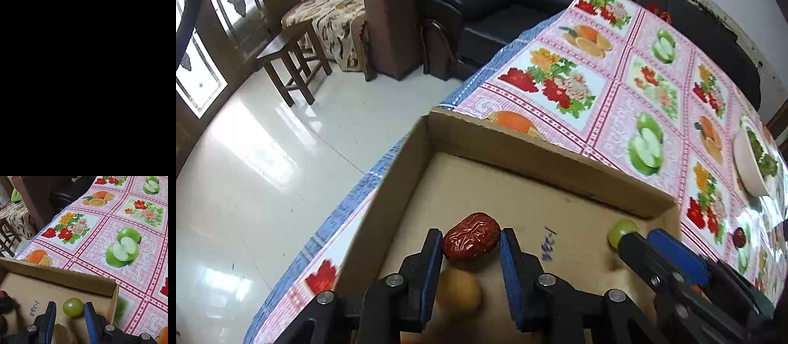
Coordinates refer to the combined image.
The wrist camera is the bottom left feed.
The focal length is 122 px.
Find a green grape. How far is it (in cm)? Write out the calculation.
Pixel: (72, 307)
Edge pixels: (65, 301), (82, 313)
Size in the image = √((82 − 65)² + (313 − 301)²) = 21 px
Real size ≈ 2.3 cm
Depth = focal length × real size ÷ size in the image = 122 × 2.3 ÷ 21 = 13.4 cm
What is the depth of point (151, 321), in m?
0.113
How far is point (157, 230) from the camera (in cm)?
17.0
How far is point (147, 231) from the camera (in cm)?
17.5
